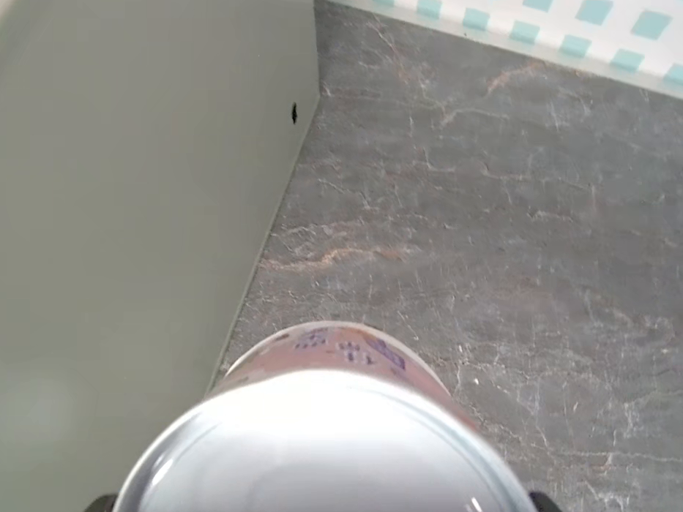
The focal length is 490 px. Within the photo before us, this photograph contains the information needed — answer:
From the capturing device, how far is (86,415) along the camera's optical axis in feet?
0.82

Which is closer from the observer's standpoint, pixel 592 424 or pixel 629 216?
pixel 592 424

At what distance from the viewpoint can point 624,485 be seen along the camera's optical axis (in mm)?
420

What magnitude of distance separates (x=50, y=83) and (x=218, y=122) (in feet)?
0.49

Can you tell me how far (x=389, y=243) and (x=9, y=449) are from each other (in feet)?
1.19

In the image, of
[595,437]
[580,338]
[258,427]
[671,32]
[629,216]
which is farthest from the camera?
[671,32]

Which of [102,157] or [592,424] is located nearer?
[102,157]

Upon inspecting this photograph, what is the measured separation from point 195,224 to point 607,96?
483mm

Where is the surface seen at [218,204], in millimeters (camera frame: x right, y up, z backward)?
(-88, 35, -348)

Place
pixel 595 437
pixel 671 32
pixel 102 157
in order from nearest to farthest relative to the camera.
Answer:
pixel 102 157
pixel 595 437
pixel 671 32

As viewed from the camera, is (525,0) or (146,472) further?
(525,0)

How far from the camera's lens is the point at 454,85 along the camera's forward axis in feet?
1.85

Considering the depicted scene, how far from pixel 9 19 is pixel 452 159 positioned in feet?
1.46

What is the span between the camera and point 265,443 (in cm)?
8.0

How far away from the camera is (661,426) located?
0.44m

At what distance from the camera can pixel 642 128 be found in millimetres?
544

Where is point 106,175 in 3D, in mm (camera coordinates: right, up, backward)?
(-103, 33, -211)

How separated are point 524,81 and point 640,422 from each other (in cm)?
35.0

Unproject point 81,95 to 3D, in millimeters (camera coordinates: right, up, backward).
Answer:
(-100, 58, -184)

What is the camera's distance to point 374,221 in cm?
50.5

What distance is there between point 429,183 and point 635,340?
235 millimetres

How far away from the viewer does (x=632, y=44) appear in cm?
57.1

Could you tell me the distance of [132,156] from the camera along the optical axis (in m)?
0.23
